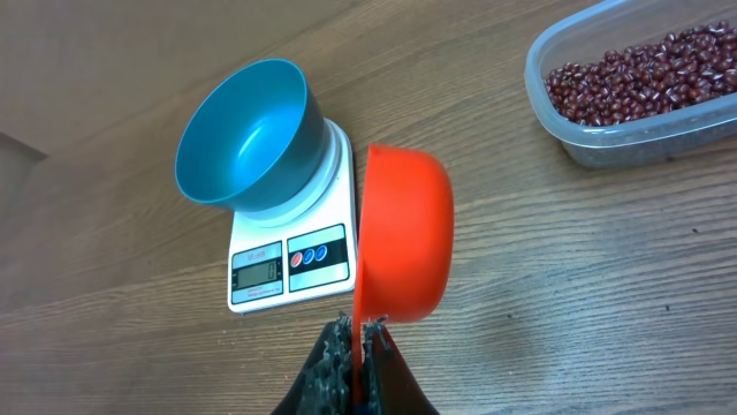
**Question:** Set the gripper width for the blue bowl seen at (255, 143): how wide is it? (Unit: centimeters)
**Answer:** 16.0

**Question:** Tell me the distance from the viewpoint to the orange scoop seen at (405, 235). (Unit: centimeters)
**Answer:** 9.9

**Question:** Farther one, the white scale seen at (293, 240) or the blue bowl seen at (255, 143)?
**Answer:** blue bowl

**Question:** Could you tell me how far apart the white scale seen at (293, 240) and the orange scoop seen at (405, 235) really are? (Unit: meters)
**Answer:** 0.296

